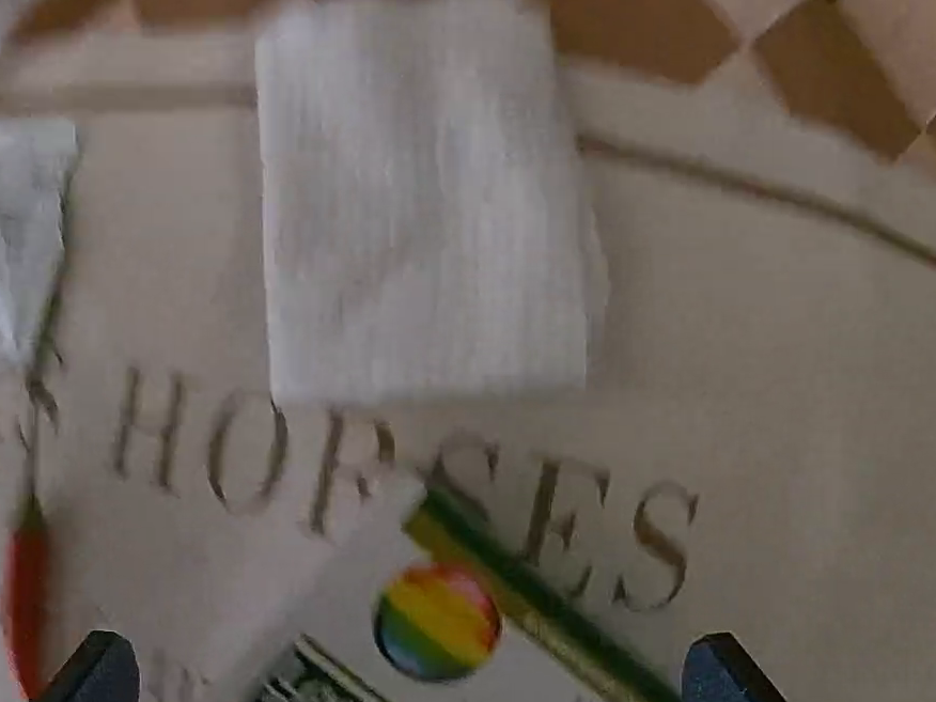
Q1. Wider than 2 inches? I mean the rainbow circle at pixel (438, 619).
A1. no

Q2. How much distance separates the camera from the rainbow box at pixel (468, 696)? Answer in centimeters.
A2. It's about 14.3 centimeters away.

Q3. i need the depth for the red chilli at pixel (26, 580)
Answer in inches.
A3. 6.6 inches, roughly.

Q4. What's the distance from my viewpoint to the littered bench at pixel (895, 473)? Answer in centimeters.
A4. The camera is 13.2 centimeters from the littered bench at pixel (895, 473).

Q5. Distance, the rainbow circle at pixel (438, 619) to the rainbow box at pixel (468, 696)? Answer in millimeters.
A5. The distance is about 20 millimeters.

